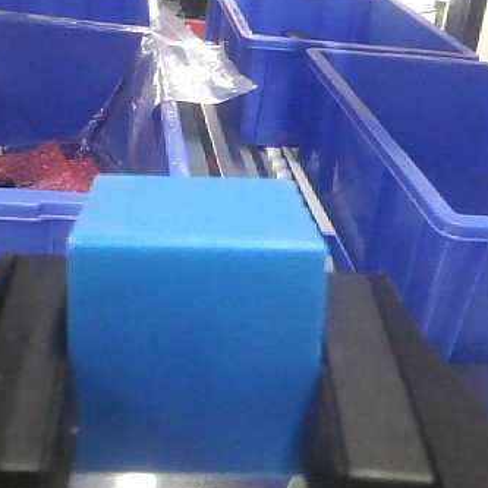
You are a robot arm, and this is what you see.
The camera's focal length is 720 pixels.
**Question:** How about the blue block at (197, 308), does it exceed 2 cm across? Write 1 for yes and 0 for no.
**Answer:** 1

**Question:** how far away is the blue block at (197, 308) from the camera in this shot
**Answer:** about 9.2 cm

